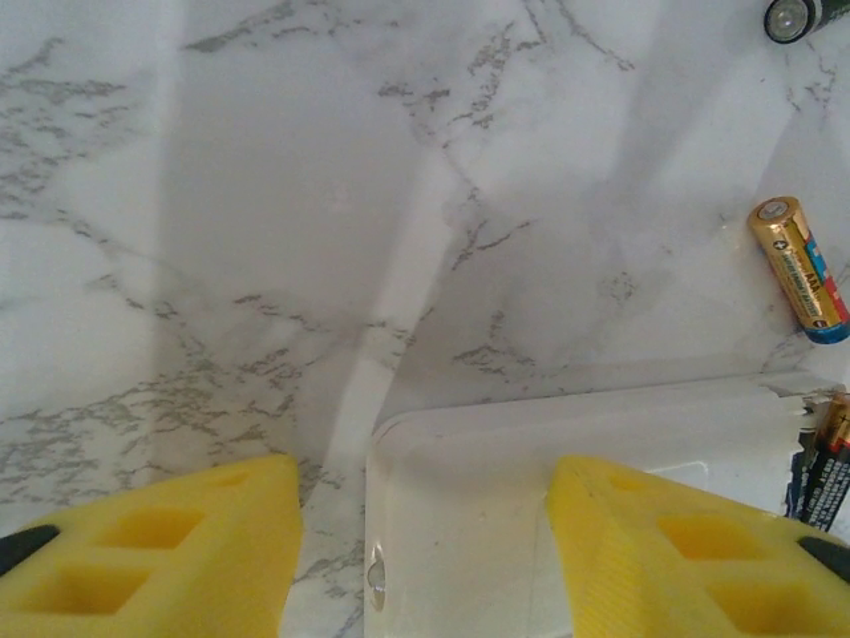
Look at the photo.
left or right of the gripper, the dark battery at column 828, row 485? Should be right.
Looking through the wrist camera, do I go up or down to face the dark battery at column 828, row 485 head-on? Down, as the camera sees it.
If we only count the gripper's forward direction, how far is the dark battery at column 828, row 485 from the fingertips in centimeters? About 2.6 cm, forward only.
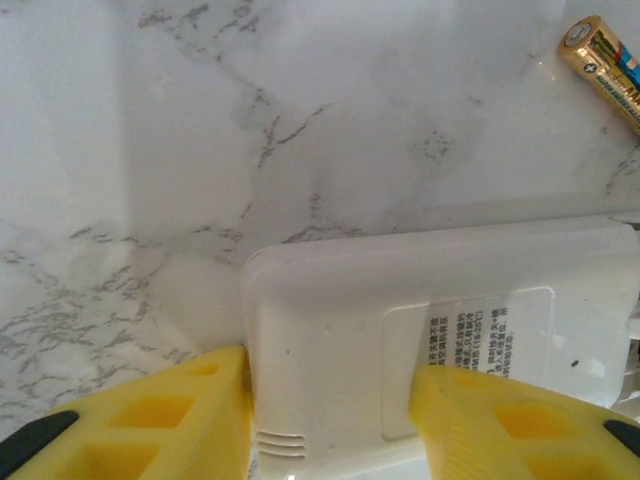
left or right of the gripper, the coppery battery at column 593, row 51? Should be right.
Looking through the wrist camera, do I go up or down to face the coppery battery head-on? Up, as the camera sees it.
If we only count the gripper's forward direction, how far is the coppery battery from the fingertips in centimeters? About 3.5 cm, forward only.
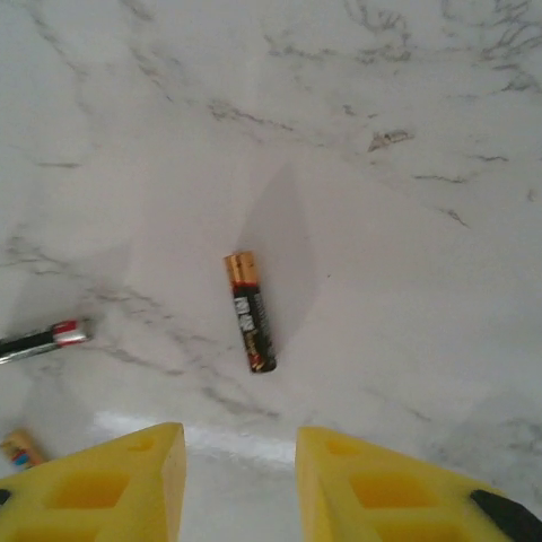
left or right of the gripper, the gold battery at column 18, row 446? Should be left.
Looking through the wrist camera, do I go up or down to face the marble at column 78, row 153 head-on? Up, as the camera sees it.
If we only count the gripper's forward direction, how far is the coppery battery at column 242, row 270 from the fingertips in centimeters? About 7.0 cm, forward only.
